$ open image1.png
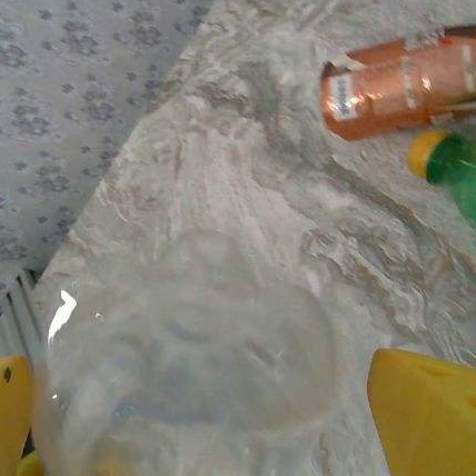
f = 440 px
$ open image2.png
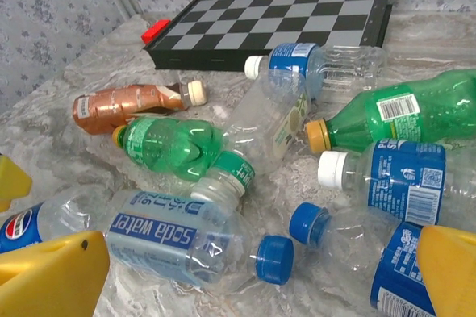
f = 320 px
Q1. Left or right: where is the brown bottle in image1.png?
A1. right

